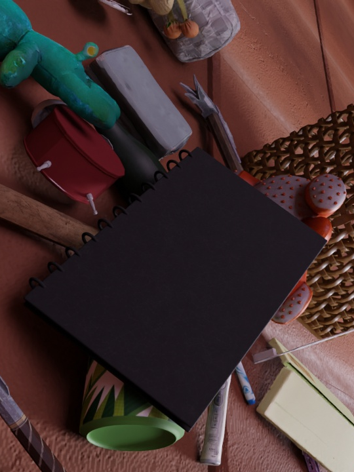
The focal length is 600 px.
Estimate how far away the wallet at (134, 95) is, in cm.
68.3
